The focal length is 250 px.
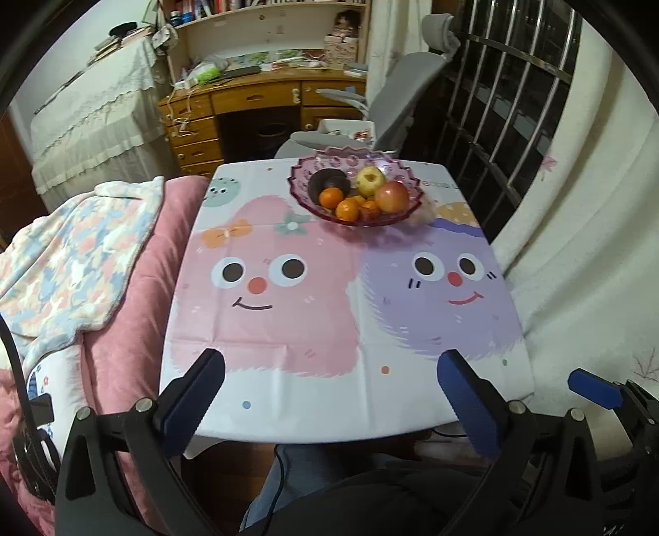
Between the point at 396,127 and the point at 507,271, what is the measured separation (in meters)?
0.527

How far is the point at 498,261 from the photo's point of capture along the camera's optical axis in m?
0.460

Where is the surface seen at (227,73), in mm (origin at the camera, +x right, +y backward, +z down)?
(-602, -1048, -1229)

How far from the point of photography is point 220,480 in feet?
2.401

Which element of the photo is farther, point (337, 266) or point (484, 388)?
point (337, 266)

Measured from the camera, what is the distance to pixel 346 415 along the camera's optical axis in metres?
0.319

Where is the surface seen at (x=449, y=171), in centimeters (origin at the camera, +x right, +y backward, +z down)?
(47.7, -85.5, -42.8)

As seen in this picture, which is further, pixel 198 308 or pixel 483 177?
pixel 483 177

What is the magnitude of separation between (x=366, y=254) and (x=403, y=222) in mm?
125

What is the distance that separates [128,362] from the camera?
451 millimetres

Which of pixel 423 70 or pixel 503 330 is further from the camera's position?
pixel 423 70

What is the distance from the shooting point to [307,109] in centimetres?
111.7

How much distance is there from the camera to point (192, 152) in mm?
1247

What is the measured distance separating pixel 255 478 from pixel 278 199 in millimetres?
1013

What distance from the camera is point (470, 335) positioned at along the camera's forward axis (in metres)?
0.382

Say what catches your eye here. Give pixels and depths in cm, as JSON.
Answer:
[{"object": "fruits", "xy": [370, 179], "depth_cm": 50.2}]

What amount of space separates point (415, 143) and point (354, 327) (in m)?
0.999

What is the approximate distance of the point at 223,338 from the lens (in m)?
0.371
